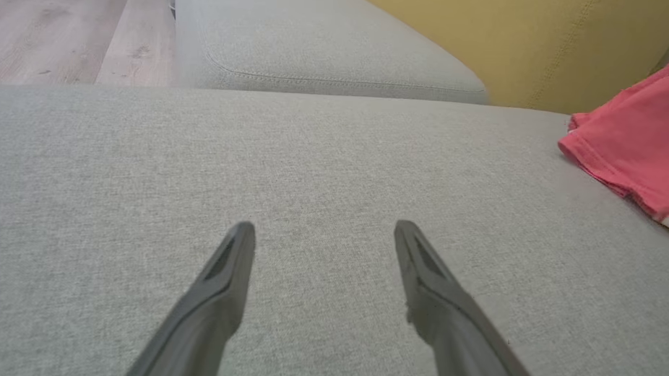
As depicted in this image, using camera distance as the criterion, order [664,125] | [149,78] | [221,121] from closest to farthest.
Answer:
[221,121] < [664,125] < [149,78]

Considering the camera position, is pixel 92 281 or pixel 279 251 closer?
pixel 92 281

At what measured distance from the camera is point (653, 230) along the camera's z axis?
29.0cm

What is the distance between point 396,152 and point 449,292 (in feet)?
0.720

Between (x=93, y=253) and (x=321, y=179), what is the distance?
0.445ft

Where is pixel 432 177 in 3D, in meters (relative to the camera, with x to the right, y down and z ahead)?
(0.073, -0.007, 0.268)

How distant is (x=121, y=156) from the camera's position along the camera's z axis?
0.216 meters

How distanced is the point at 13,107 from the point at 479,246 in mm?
342

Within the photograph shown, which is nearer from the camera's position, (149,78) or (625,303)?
(625,303)

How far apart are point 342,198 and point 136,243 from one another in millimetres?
118

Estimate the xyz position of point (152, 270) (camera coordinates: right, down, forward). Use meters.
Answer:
(-0.084, 0.038, 0.156)

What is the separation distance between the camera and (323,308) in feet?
0.530

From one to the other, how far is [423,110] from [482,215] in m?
0.191

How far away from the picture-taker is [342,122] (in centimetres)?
32.1

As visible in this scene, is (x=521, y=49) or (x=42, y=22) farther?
(x=42, y=22)

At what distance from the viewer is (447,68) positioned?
676 mm

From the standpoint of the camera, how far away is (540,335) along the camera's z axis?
178 millimetres

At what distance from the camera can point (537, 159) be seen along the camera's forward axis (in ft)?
1.123

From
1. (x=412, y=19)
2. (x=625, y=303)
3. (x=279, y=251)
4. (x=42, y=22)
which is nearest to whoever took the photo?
(x=279, y=251)

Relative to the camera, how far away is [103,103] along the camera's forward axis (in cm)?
27.5

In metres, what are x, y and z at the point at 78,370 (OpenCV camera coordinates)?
(-0.093, 0.066, 0.119)

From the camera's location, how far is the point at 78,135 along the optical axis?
0.228m

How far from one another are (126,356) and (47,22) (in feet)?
5.919
